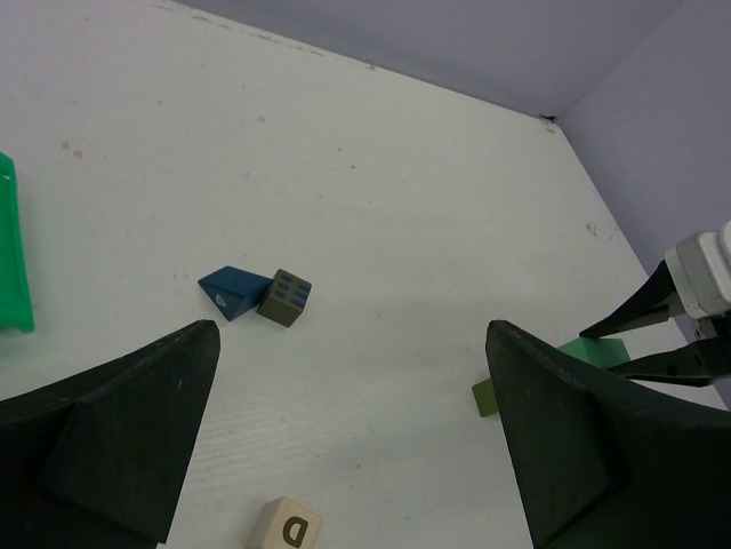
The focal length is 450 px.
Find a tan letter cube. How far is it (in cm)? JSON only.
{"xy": [288, 525], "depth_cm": 25.9}
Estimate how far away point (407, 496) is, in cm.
33.7
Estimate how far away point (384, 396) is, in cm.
37.3
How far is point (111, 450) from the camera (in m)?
0.090
